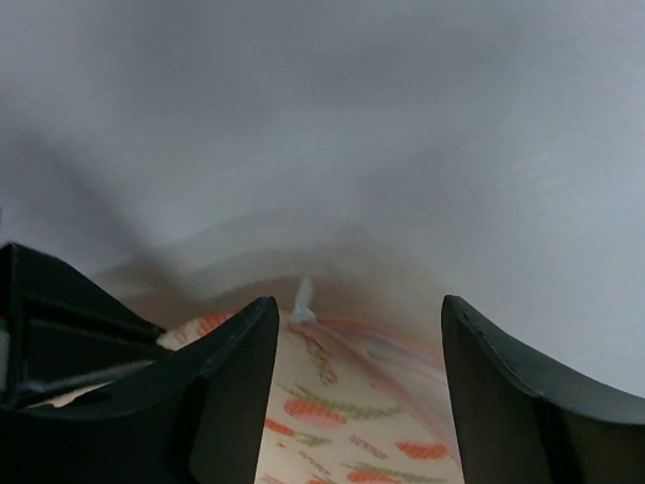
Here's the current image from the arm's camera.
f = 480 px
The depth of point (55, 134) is 0.219 m.
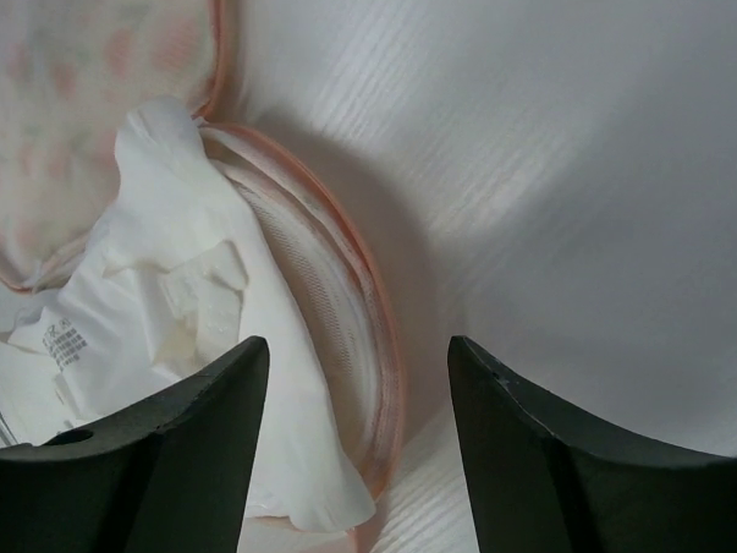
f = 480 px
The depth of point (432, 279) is 0.178 m.
